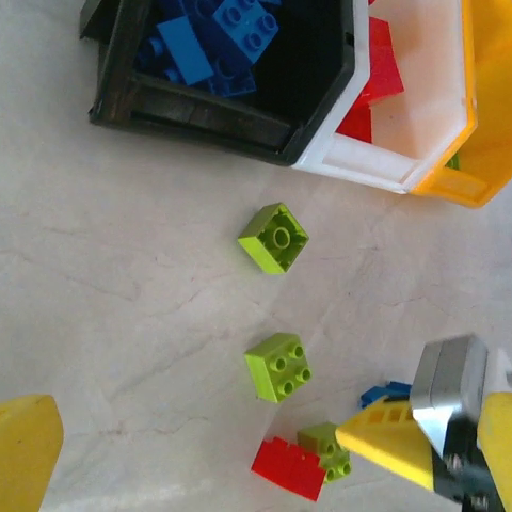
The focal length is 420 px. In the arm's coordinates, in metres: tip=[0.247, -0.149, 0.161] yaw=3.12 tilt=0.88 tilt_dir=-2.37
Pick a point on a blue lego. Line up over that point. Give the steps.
Blue lego: pixel (171, 52)
Going straight down, the gripper lands at: (76, 358)
Error right in the image ≈ 0.025 m
Error up in the image ≈ 0.149 m
Image right, in the arm's axes = (cos(yaw), sin(yaw)) = (cos(3.12), sin(3.12)) = (-1.000, 0.022)
Image up, in the arm's axes = (-sin(yaw), cos(yaw)) = (-0.022, -1.000)
Move = error right × image right + error up × image up = 0.025 × (-1.000, 0.022) + 0.149 × (-0.022, -1.000) = (-0.028, -0.148) m
Goal = tip + move = (0.247, -0.149) + (-0.028, -0.148) = (0.219, -0.297) m
Length of the move = √((-0.028)² + (-0.148)²) = 0.151 m
Lined up before the move (within 0.02 m)? 0.151 ≥ 0.02, so no
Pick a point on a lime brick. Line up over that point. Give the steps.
Lime brick: pixel (277, 363)
Going straight down, the gripper lands at: (76, 358)
Error right in the image ≈ 0.109 m
Error up in the image ≈ -0.009 m
Image right, in the arm's axes = (cos(yaw), sin(yaw)) = (cos(3.12), sin(3.12)) = (-1.000, 0.022)
Image up, in the arm's axes = (-sin(yaw), cos(yaw)) = (-0.022, -1.000)
Move = error right × image right + error up × image up = 0.109 × (-1.000, 0.022) + (-0.009) × (-0.022, -1.000) = (-0.109, 0.011) m
Goal = tip + move = (0.247, -0.149) + (-0.109, 0.011) = (0.138, -0.138) m
Length of the move = √((-0.109)² + 0.011²) = 0.110 m
Lined up before the move (within 0.02 m)? 0.110 ≥ 0.02, so no
